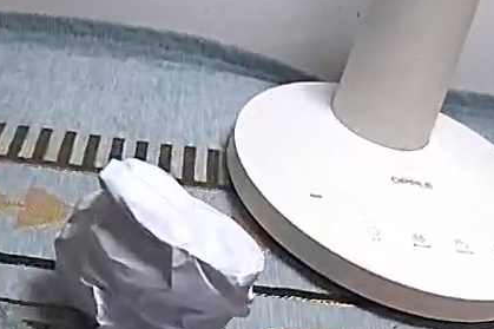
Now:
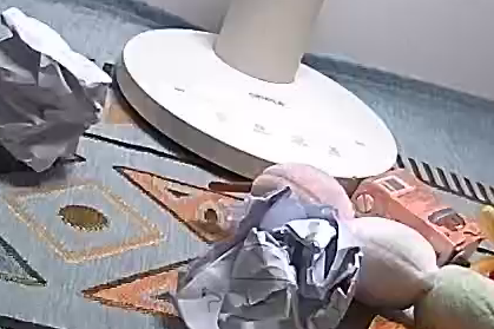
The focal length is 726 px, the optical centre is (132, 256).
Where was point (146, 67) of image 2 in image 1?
[270, 169]
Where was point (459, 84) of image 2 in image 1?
out of view
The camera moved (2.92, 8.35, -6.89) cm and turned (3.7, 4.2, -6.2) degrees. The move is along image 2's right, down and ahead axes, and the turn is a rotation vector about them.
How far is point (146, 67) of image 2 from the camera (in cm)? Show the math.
Same point in image 1: (270, 169)
Lens distortion: small
Corrected for the turn = (270, 169) rotated by (-3.7, -4.2, 6.2) degrees = (221, 229)
Disparity in y = 229 - 67 = 162 px
Pixels from centre = 229 - 256 = -27 px
Depth = (focal length * move down - pixels from centre * move ahead) / disparity = (726 * 8.35 - (-27) * (-6.89)) / 162 = (6062.1 - 186.03) / 162 = 5876.07 / 162 = 36.3 cm
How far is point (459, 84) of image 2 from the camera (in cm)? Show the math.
Same point in image 1: out of view, so can't triangulate
Depth by eye ≈ 47.1 cm
